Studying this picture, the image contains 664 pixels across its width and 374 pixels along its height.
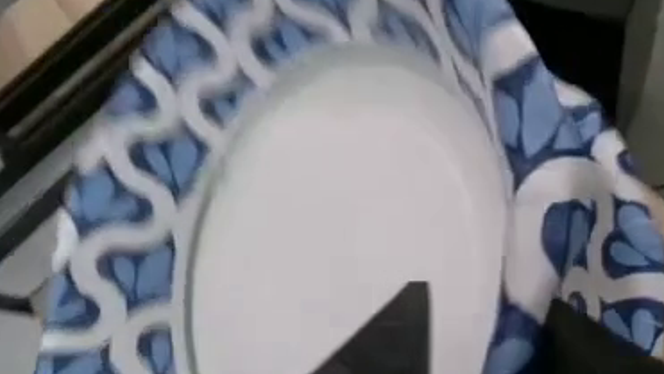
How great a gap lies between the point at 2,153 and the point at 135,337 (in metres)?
0.381

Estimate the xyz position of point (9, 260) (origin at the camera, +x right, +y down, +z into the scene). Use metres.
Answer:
(-0.126, 0.029, 0.247)

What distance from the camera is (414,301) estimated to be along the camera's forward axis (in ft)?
0.308

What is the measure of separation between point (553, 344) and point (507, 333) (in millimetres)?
12

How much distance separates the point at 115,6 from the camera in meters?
0.541

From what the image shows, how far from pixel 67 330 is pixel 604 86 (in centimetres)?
78.0

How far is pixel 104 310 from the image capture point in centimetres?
19.6

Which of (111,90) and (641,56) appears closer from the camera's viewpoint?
(111,90)

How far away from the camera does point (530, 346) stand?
0.283 ft

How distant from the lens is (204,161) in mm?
212

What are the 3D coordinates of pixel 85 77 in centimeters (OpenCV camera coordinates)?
(-21.1, -9.4, 53.9)

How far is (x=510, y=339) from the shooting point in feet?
0.297

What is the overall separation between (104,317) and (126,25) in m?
0.406

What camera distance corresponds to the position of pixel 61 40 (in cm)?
55.0

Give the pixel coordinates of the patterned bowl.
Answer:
(326,190)

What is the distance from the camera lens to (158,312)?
20.3 cm
